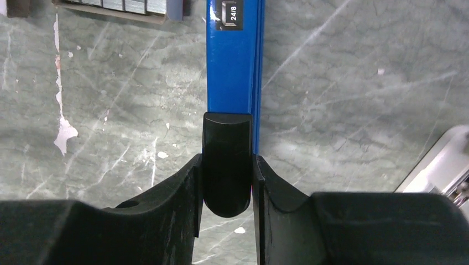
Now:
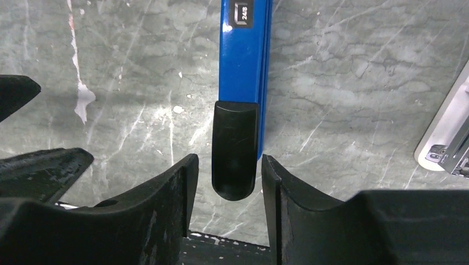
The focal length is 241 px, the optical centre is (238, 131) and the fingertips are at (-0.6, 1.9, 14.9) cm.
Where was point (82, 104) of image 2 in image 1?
[62, 137]
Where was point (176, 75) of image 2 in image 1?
[163, 125]
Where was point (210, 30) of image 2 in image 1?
[201, 91]
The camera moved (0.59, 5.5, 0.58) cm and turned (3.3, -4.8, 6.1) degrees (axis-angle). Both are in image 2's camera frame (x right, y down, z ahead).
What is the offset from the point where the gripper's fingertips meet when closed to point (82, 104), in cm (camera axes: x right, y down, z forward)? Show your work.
Match in image 1: (62, 137)
Lens distortion: small
With the camera's turn undone = (62, 137) rotated by (-3.3, 4.8, -6.1) degrees = (93, 167)
Disparity in y = 167 - 104 = 63 px
Pixels from centre = 167 - 131 = 36 px
Depth = (focal length * move down - pixels from centre * move ahead) / disparity = (241 * 5.5 - 36 * 0.58) / 63 = (1325.5 - 20.88) / 63 = 1304.62 / 63 = 20.7 cm
Right of the camera ≈ -13.6 cm
Down from the camera ≈ -2.4 cm
From the fingertips = (right, down, depth) - fingertips = (-13.6, -2.4, 20.7) - (-0.6, 1.9, 14.9) = (-13.0, -4.3, 5.8) cm
Between the fingers? no
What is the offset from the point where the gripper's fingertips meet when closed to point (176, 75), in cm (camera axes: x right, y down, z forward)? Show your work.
Match in image 1: (163, 125)
Lens distortion: small
With the camera's turn undone = (163, 125) rotated by (-3.3, 4.8, -6.1) degrees = (185, 146)
Disparity in y = 146 - 75 = 71 px
Pixels from centre = 146 - 131 = 15 px
Depth = (focal length * move down - pixels from centre * move ahead) / disparity = (241 * 5.5 - 15 * 0.58) / 71 = (1325.5 - 8.7) / 71 = 1316.8 / 71 = 18.5 cm
Right of the camera = (x - centre x) * depth / focal length = (176 - 238) * 18.5 / 241 = -4.8 cm
Down from the camera = (y - centre y) * depth / focal length = (75 - 131) * 18.5 / 241 = -4.3 cm
From the fingertips = (right, down, depth) - fingertips = (-4.8, -4.3, 18.5) - (-0.6, 1.9, 14.9) = (-4.2, -6.2, 3.6) cm
Between the fingers? no
